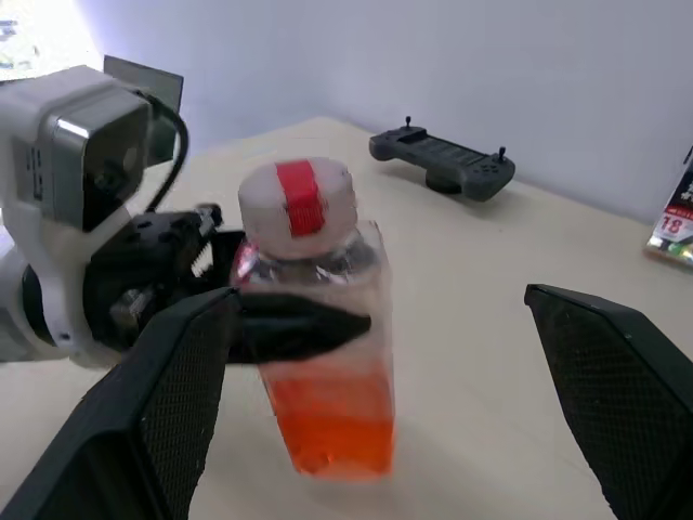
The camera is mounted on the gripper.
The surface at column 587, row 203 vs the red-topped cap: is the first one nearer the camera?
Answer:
Nope
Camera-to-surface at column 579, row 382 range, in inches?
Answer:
Estimated at 3.2 inches.
